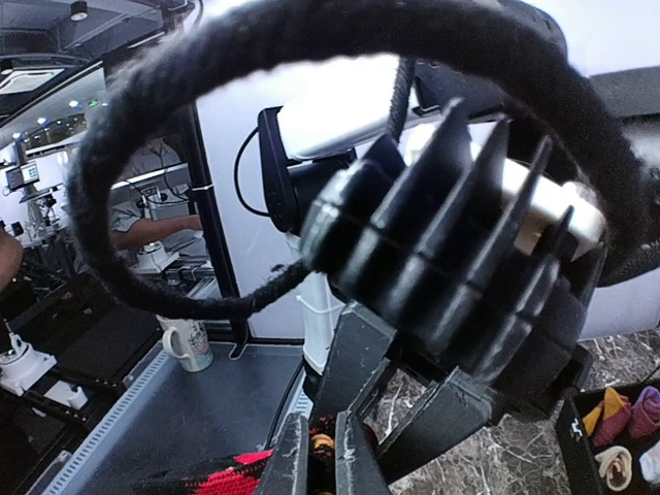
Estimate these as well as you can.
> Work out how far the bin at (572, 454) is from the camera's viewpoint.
0.33 m
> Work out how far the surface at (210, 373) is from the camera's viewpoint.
0.68 m
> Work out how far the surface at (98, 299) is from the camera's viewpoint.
2.82 m
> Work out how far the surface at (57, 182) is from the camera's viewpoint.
2.76 m
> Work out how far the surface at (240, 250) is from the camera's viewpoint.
0.71 m
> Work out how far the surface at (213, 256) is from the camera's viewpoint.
0.70 m
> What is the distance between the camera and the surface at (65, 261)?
2.75 m
